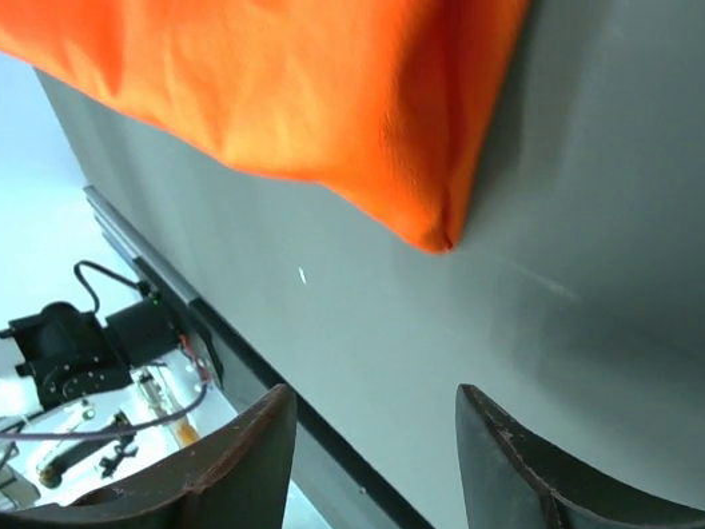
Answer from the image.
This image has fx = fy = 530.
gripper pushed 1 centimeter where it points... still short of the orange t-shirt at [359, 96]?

yes

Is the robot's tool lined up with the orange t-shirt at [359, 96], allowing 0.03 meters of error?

no

